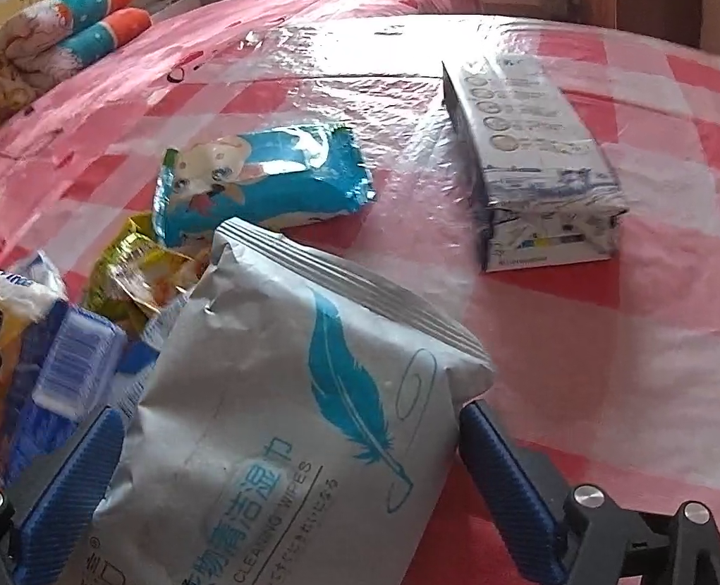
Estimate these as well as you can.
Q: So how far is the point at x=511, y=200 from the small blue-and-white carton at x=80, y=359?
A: 0.149 meters
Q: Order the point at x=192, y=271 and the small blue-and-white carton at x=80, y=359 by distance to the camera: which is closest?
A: the small blue-and-white carton at x=80, y=359
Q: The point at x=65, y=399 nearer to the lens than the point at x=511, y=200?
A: yes
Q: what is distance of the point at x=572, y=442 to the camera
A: 0.117 meters
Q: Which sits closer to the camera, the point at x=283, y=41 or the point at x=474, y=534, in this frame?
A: the point at x=474, y=534
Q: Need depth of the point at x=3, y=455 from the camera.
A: 0.099 meters
